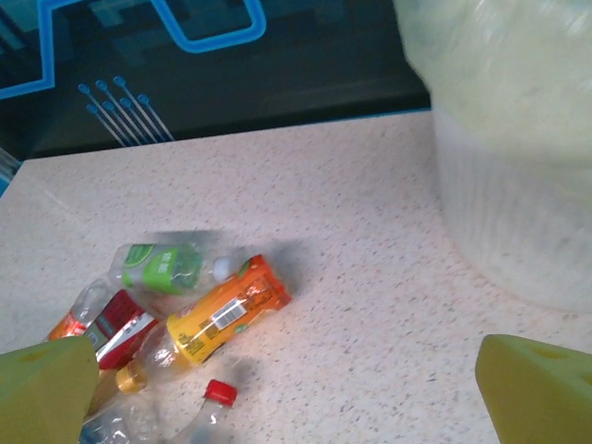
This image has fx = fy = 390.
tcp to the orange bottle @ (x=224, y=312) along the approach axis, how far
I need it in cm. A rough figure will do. 23cm.
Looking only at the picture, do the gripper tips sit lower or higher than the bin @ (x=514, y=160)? Lower.
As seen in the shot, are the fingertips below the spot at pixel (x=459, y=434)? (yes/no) No.
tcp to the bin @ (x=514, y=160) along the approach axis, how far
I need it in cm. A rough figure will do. 14cm.
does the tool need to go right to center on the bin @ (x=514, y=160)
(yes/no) Yes.
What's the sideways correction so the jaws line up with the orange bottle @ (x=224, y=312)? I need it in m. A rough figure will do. Left 0.06m.
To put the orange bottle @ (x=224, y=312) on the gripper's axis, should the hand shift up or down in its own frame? Down.
